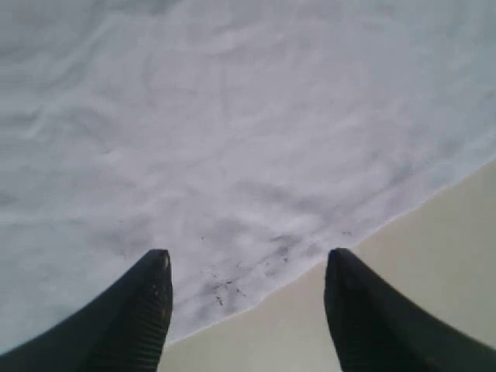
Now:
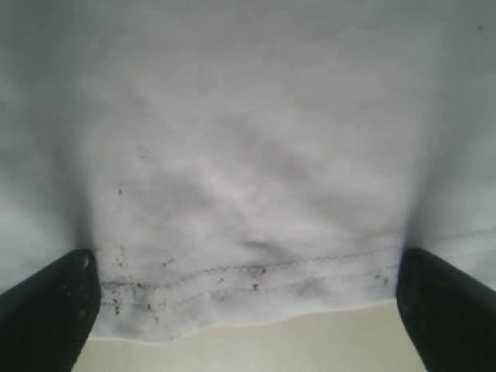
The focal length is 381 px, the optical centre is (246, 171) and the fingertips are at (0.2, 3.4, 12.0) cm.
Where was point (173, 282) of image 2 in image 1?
[245, 273]
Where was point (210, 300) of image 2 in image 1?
[266, 277]
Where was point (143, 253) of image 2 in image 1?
[225, 264]
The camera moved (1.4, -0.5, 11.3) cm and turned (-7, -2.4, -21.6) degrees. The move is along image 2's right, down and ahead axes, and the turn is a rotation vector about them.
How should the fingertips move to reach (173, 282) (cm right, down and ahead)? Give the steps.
Same point in image 1: (245, 273)
Lens distortion: small
Corrected for the turn = (245, 273) rotated by (7, 2.4, 21.6) degrees = (232, 221)
Disparity in y = 221 − 282 = -61 px
Pixels from centre = 221 − 171 = 50 px
Depth = (focal length × move down − pixels from centre × move ahead) ÷ disparity = (381 × (-0.5) − 50 × 11.3) ÷ (-61) = (-190.5 − 565) ÷ (-61) = -755.5 ÷ (-61) = 12.4 cm
Right of the camera = (x − centre x) × depth ÷ focal length = (173 − 246) × 12.4 ÷ 381 = -2.4 cm
Down from the camera = (y − centre y) × depth ÷ focal length = (282 − 171) × 12.4 ÷ 381 = 3.6 cm
From the fingertips = (right, down, depth) − fingertips = (-2.4, 3.6, 12.4) − (0.2, 3.4, 12.0) = (-2.6, 0.2, 0.4) cm
Would the fingertips close on that exact spot? maybe
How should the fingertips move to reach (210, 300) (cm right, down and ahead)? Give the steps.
Same point in image 1: (266, 277)
Lens distortion: small
Corrected for the turn = (266, 277) rotated by (7, 2.4, 21.6) degrees = (250, 232)
Disparity in y = 232 − 300 = -68 px
Pixels from centre = 232 − 171 = 61 px
Depth = (focal length × move down − pixels from centre × move ahead) ÷ disparity = (381 × (-0.5) − 61 × 11.3) ÷ (-68) = (-190.5 − 689.3) ÷ (-68) = -879.8 ÷ (-68) = 12.9 cm
Right of the camera = (x − centre x) × depth ÷ focal length = (210 − 246) × 12.9 ÷ 381 = -1.2 cm
Down from the camera = (y − centre y) × depth ÷ focal length = (300 − 171) × 12.9 ÷ 381 = 4.4 cm
From the fingertips = (right, down, depth) − fingertips = (-1.2, 4.4, 12.9) − (0.2, 3.4, 12.0) = (-1.4, 1.0, 0.9) cm
Would the fingertips close on that exact spot? maybe
